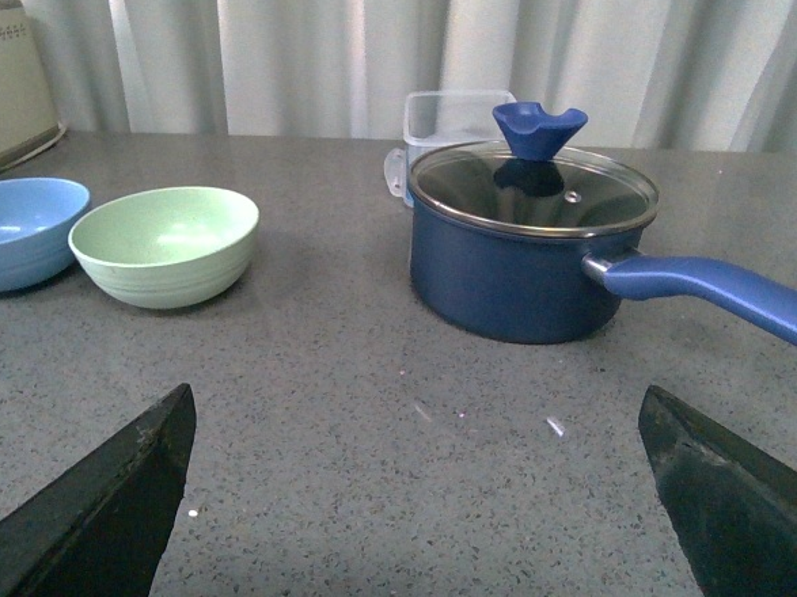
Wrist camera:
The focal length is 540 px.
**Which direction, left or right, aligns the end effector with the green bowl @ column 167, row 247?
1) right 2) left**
2

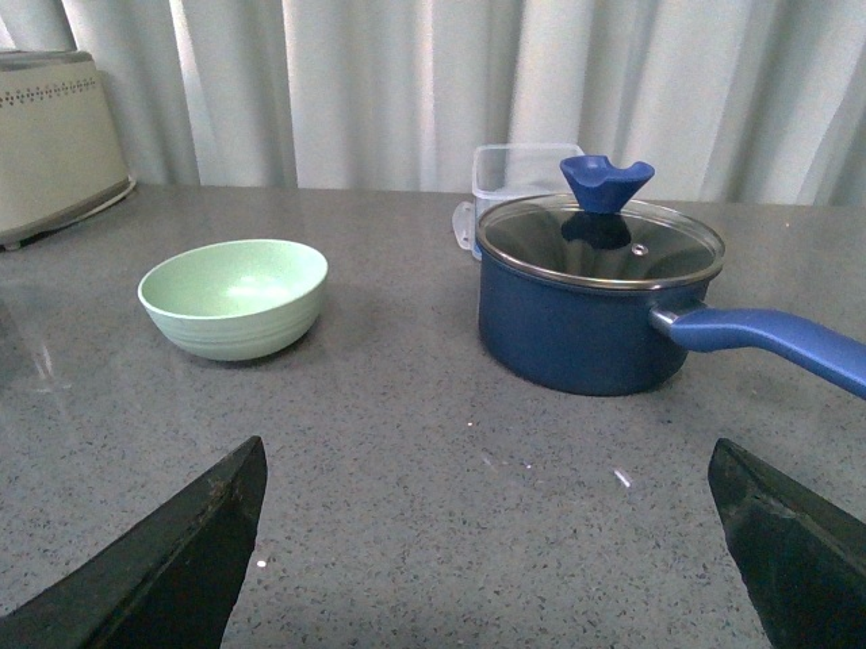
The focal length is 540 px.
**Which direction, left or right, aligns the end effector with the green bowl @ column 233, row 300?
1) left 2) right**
1

